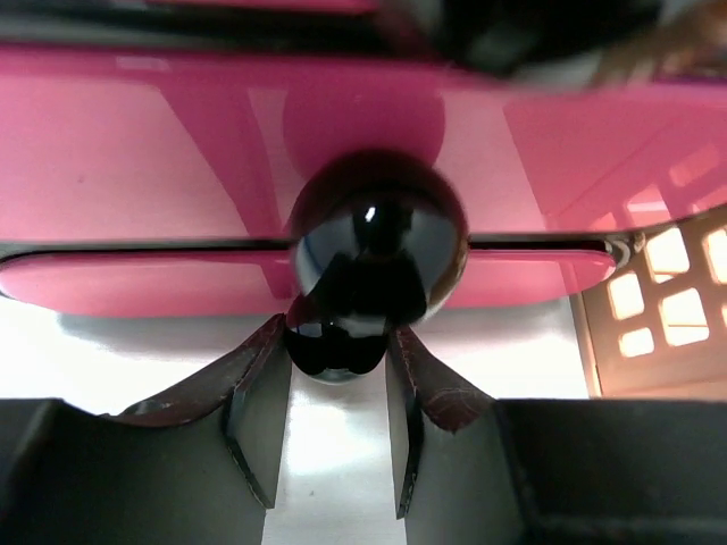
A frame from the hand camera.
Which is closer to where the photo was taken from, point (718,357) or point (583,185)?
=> point (583,185)
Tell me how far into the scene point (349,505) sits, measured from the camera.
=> 144 millimeters
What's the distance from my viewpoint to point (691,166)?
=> 84 millimeters
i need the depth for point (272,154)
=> 73 millimeters
